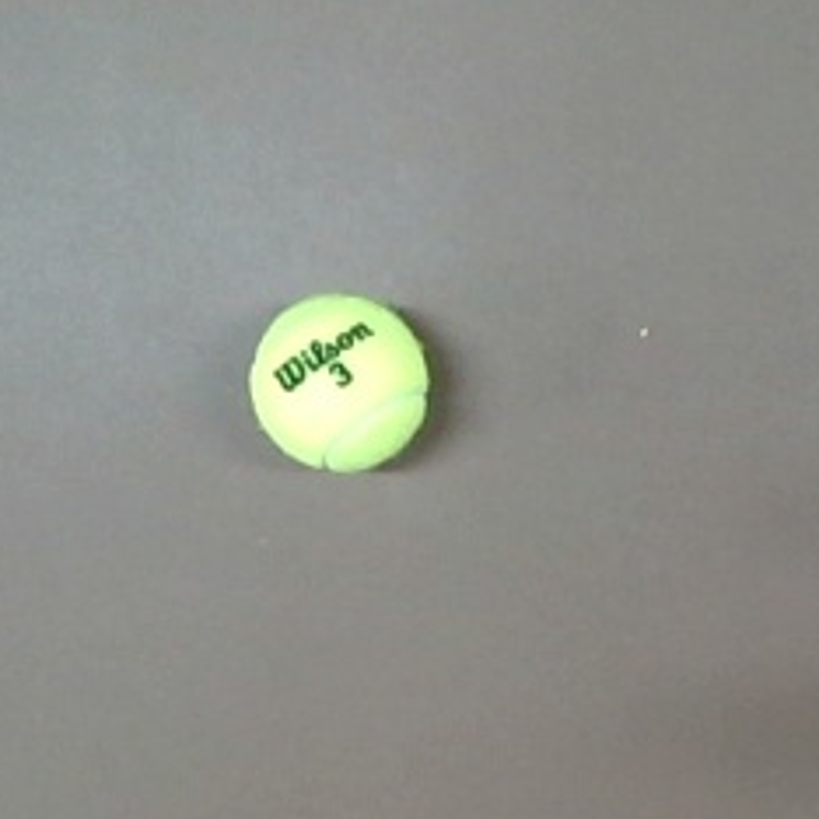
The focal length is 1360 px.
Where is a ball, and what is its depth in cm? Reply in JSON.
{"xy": [337, 383], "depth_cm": 51.1}
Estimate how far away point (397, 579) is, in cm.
58.5
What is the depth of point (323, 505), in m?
0.580
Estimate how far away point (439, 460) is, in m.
0.574
